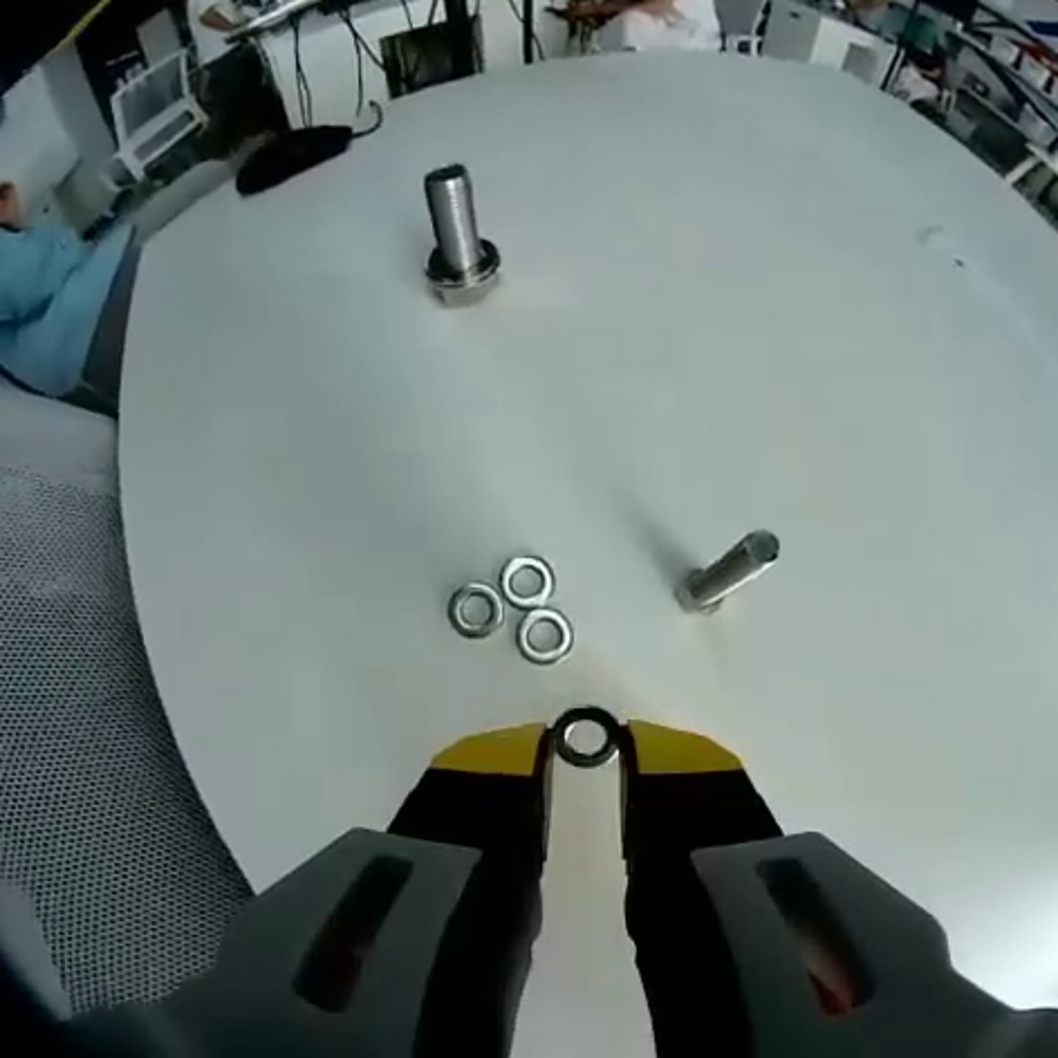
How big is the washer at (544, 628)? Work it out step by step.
Real size ≈ 2.0 cm
Endpoints: (544, 608), (544, 664)
Size in the image = 664 - 608 = 56 px
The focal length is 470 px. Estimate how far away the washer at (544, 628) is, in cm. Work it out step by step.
Depth = focal length · real size / size in the image = 470 · 2.0 / 56 = 16.8 cm
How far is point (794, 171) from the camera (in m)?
0.279
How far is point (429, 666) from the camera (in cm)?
16.0
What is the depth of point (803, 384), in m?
0.202
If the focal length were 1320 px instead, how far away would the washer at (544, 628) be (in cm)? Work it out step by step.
Depth = focal length · real size / size in the image = 1320 · 2.0 / 56 = 47.1 cm
